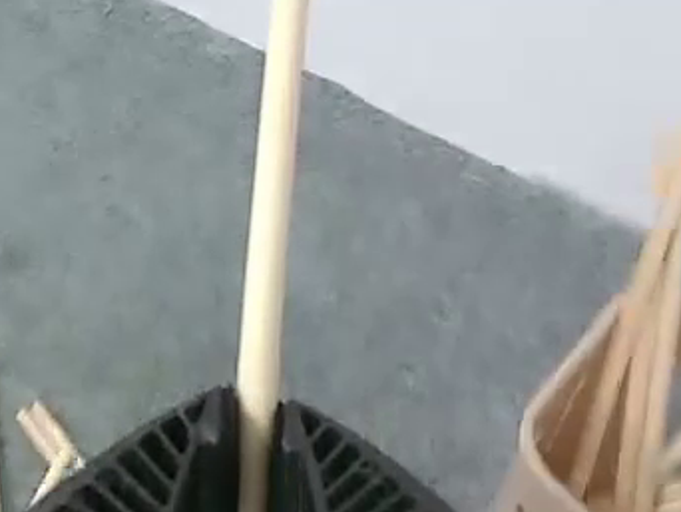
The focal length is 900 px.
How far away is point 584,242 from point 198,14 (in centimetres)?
27.7

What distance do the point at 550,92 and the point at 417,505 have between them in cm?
36.6

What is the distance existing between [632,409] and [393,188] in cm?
25.4

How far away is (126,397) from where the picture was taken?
1.323 ft

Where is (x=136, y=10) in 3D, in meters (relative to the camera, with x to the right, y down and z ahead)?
(-0.129, -0.155, 0.569)

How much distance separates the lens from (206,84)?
20.86 inches

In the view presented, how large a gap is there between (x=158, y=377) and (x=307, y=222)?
115 millimetres

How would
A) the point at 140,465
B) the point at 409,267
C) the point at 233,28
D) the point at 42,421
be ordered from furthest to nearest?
the point at 233,28 > the point at 409,267 > the point at 42,421 > the point at 140,465

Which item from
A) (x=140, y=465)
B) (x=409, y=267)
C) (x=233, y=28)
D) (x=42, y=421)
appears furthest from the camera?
(x=233, y=28)

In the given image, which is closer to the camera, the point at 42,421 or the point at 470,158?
the point at 42,421

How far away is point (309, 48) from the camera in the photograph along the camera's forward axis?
526 mm

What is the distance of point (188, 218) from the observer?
46.8cm

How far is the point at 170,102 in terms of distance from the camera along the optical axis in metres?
0.52

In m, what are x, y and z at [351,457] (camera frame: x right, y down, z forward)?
(0.001, 0.027, 0.119)

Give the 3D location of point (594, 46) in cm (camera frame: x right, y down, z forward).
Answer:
(11.5, -9.5, 41.1)

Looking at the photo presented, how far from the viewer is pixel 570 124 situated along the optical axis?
1.472 feet

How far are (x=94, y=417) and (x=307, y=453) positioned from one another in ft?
0.99

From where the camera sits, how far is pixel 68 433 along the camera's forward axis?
0.39 m

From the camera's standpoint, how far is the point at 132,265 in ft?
1.47

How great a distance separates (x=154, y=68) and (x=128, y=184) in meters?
0.09

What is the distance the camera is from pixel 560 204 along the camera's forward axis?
0.48 meters

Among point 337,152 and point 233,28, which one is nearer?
point 337,152

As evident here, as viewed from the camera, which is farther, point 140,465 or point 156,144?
point 156,144
